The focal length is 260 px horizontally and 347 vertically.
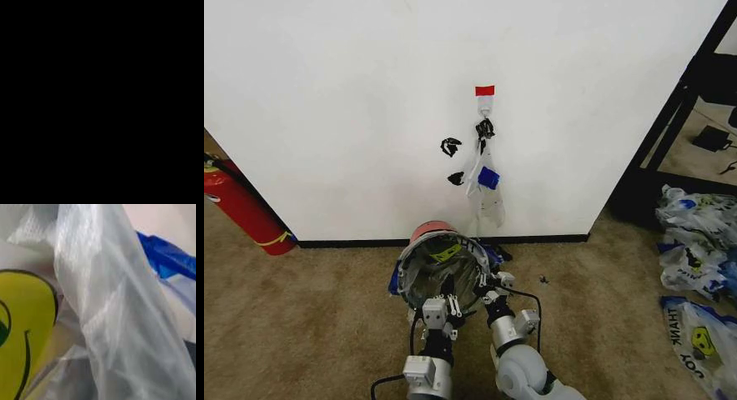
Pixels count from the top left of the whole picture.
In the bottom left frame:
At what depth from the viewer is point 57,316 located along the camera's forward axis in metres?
0.145

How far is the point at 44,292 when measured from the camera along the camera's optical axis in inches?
5.50

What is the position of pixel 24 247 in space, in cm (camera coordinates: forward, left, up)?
(13.0, 3.4, 1.9)

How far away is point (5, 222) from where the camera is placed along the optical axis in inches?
4.90

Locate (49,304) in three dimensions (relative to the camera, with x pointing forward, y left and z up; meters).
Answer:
(0.142, 0.025, -0.001)

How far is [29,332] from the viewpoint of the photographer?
141 millimetres

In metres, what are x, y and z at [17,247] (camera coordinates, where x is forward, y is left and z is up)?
(0.132, 0.038, 0.019)

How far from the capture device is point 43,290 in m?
0.139

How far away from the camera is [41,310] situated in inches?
5.55

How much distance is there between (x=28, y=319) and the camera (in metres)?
0.140

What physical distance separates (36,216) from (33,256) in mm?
16

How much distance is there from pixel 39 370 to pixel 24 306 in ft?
0.090

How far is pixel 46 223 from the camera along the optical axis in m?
0.123

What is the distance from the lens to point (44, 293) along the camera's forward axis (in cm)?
14.0
